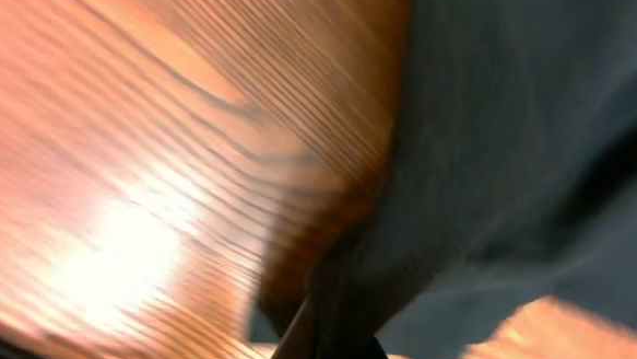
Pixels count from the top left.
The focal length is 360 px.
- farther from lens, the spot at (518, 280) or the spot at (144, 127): the spot at (518, 280)
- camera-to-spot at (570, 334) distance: 23.8 centimetres
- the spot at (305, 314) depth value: 7.8 centimetres
